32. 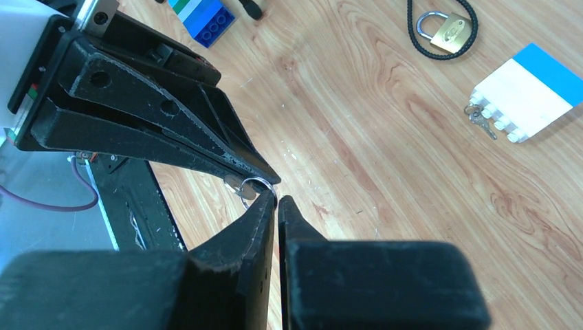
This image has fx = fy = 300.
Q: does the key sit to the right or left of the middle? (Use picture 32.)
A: Right.
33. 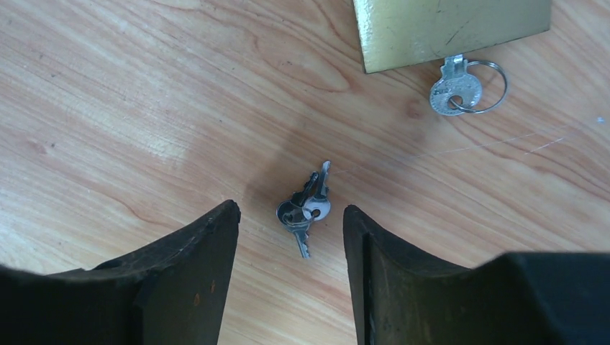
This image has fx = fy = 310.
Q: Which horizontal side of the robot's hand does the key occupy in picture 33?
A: Right.
